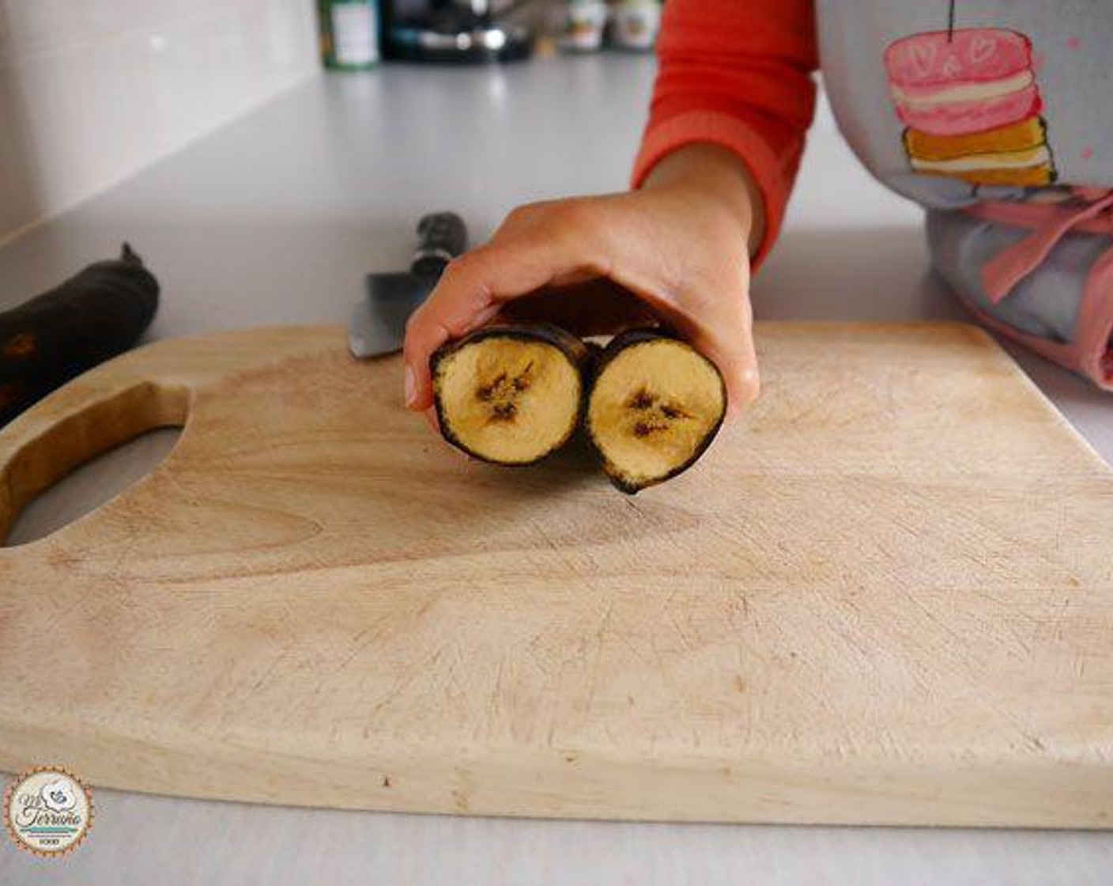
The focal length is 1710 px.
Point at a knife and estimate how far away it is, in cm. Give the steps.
Pixel: (404, 286)
Edge pixels: (355, 354), (458, 215)
Apparent size = sqrt((458 - 355)**2 + (354 - 215)**2) = 173 px
Actual size ~ 8.0 cm
Distance = focal length * actual size / apparent size = 1710 * 8.0 / 173 = 79.1 cm
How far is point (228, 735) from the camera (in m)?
0.51
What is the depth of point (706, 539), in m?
0.60
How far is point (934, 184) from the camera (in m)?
0.79
